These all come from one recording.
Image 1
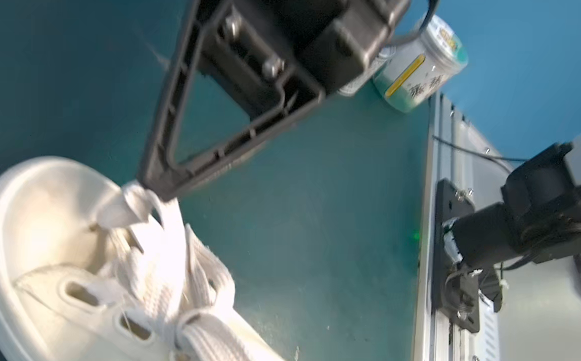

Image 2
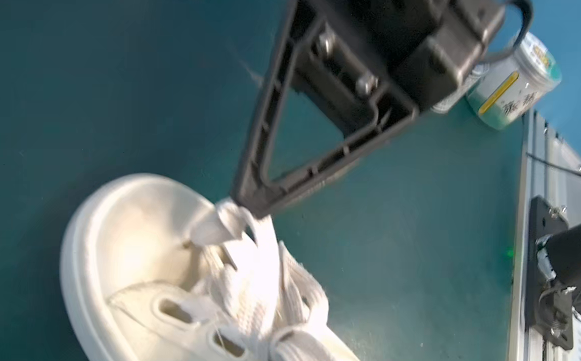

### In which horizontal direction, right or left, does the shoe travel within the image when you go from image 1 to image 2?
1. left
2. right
2

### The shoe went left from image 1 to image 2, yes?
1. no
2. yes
1

